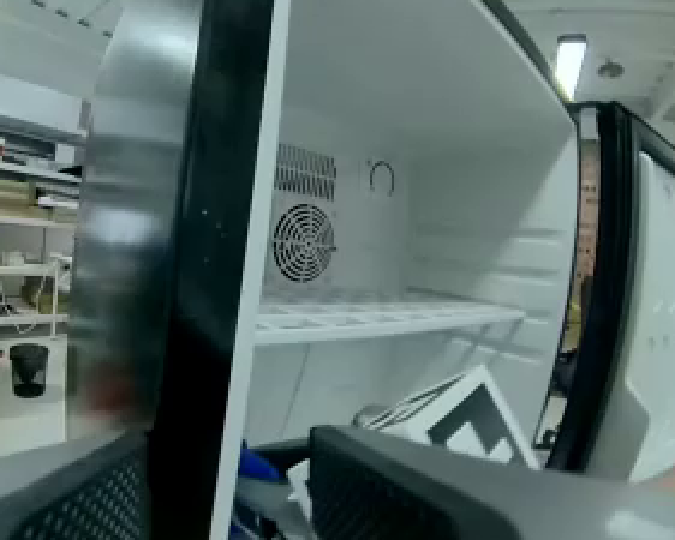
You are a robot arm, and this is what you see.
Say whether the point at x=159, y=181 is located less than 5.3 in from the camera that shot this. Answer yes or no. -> Yes.
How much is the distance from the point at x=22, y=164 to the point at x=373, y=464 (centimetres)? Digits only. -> 341.1
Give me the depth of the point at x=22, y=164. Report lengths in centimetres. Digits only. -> 216.1
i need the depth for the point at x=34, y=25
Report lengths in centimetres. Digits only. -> 203.2
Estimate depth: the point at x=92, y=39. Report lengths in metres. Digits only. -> 2.544
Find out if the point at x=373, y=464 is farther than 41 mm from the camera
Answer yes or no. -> Yes.
